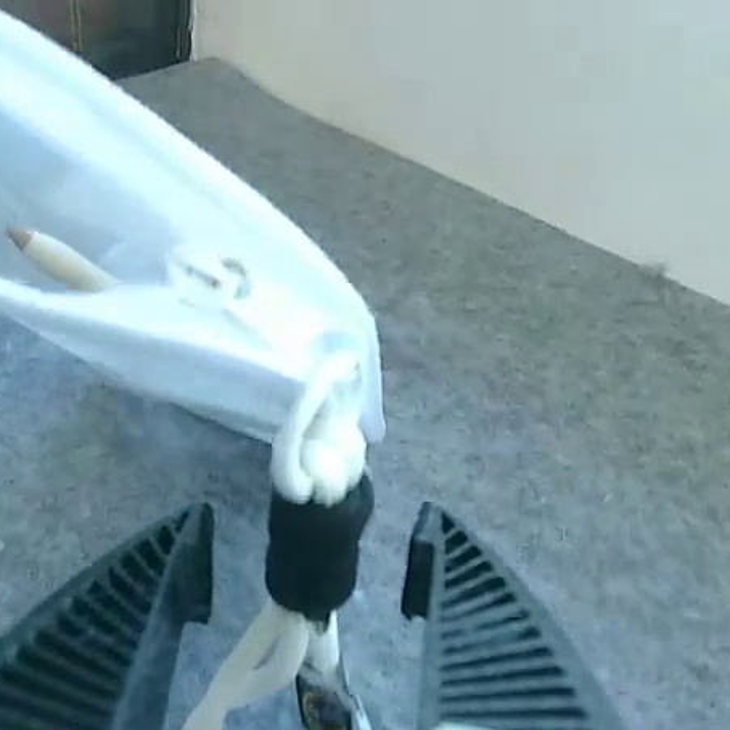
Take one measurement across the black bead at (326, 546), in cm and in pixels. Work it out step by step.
Real size ≈ 1.6 cm
Edge pixels: (268, 543), (359, 549)
Size in pixels = √((359 − 268)² + (549 − 543)²) = 91 px
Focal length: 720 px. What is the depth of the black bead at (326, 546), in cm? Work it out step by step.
Depth = focal length × real size ÷ size in pixels = 720 × 1.6 ÷ 91 = 12.7 cm
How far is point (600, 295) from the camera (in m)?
0.399
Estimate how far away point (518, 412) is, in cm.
32.3
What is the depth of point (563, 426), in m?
0.317
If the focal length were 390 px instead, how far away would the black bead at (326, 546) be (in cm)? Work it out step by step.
Depth = focal length × real size ÷ size in pixels = 390 × 1.6 ÷ 91 = 6.9 cm
